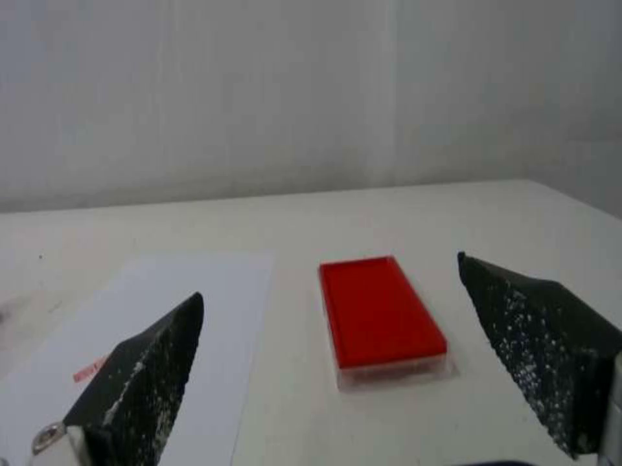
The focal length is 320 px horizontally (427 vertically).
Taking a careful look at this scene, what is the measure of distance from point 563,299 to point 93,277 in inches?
19.54

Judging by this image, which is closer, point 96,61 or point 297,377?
point 297,377

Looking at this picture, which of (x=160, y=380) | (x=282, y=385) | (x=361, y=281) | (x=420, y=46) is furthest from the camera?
(x=420, y=46)

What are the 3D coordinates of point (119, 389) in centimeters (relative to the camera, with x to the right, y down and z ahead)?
(-4.5, 2.7, 7.3)

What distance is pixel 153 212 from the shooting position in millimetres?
595

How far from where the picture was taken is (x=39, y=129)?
23.92 inches

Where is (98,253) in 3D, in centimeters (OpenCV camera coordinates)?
(-32.6, 2.1, 47.6)

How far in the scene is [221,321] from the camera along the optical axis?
0.337m

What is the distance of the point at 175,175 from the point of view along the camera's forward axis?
64.3cm

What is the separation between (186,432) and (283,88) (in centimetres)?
48.6

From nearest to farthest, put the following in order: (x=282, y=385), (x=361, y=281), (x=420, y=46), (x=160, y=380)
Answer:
(x=160, y=380) → (x=282, y=385) → (x=361, y=281) → (x=420, y=46)

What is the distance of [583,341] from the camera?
0.237 feet

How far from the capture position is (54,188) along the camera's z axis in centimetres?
64.4

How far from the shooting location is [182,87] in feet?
1.947

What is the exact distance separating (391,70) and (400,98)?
45mm

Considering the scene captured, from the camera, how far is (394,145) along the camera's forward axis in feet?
2.065

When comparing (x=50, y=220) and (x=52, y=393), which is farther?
(x=50, y=220)

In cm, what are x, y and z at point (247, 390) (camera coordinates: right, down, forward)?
(-5.4, 9.7, 26.1)

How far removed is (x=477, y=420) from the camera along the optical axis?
0.755 ft

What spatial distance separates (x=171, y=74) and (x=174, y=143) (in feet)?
0.318

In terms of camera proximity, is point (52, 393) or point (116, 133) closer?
point (52, 393)

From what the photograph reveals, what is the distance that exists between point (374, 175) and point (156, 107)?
440mm

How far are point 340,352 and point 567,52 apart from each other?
62.8 centimetres
